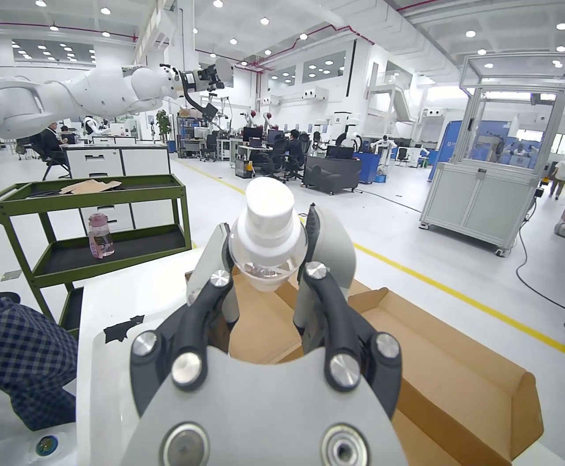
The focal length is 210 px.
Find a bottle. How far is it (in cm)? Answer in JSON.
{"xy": [99, 235], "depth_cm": 100.2}
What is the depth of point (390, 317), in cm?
50.9
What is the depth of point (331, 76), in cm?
575.5
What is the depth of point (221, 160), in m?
5.803
